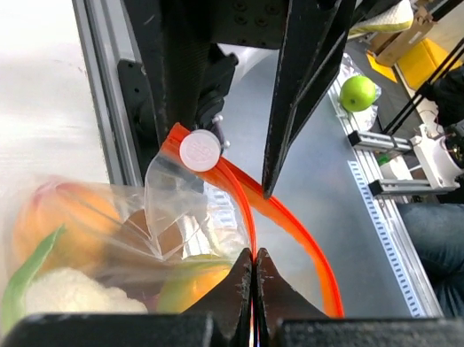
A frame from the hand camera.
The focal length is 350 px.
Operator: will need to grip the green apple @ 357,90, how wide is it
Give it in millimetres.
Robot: Approximately 79 millimetres.
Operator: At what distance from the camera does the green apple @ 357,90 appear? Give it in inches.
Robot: Approximately 30.5 inches.
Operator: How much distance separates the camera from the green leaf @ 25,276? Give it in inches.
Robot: Approximately 10.9 inches.
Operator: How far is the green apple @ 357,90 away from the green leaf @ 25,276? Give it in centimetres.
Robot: Approximately 72.4 centimetres.
